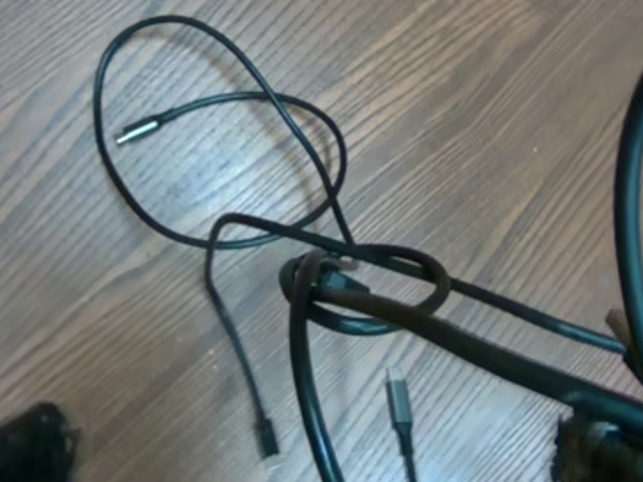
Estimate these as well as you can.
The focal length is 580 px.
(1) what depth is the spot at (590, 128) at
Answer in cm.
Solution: About 45.7 centimeters.
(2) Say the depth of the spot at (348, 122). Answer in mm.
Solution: Around 412 millimeters.
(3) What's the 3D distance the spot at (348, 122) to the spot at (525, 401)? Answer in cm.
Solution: 24.9 centimeters or so.
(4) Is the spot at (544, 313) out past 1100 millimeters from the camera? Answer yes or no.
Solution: No
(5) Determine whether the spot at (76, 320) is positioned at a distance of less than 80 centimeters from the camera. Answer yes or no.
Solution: Yes
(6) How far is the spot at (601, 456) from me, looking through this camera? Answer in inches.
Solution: Around 3.2 inches.
